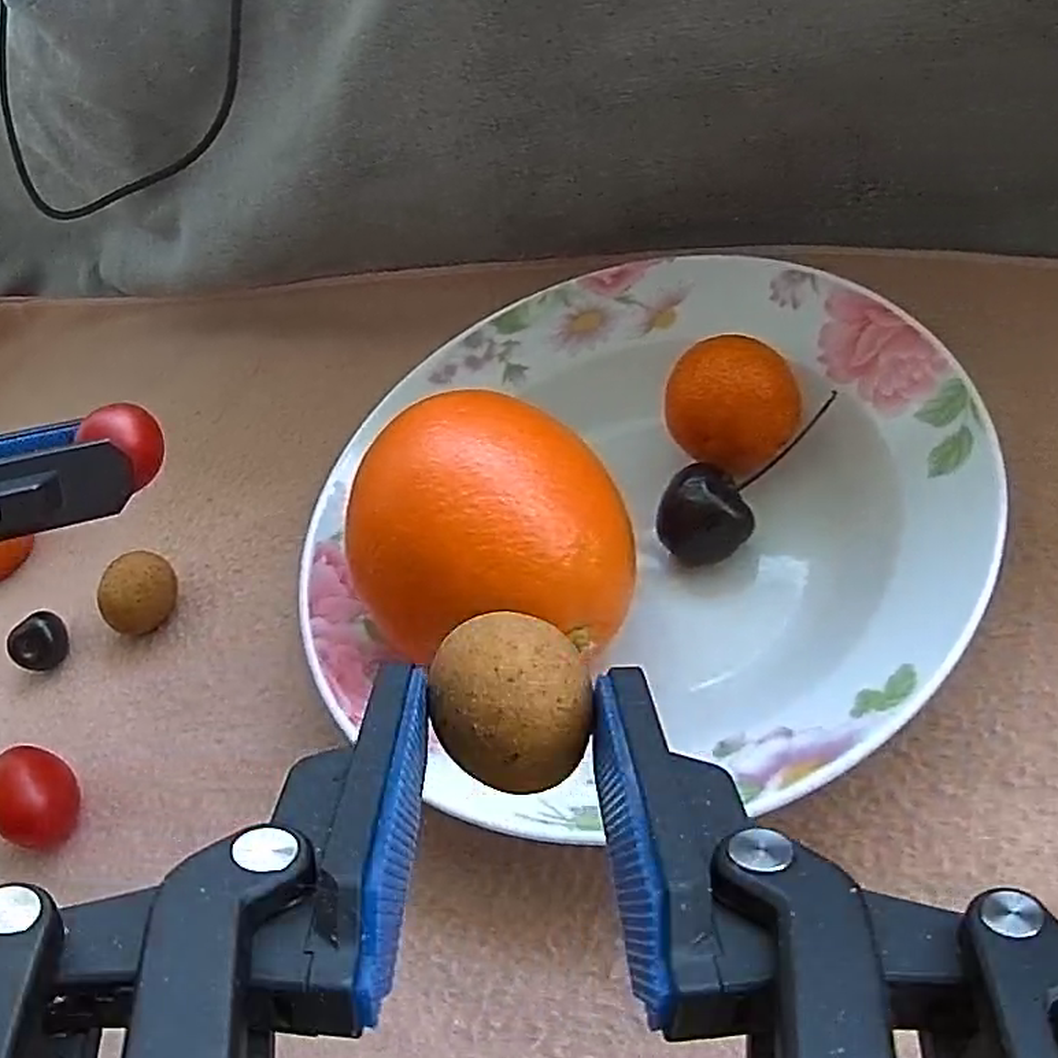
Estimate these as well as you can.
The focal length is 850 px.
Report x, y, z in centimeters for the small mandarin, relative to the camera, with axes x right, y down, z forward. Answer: (5.9, -1.9, 20.8)
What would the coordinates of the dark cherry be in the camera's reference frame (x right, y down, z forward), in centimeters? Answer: (5.0, 0.8, 20.4)
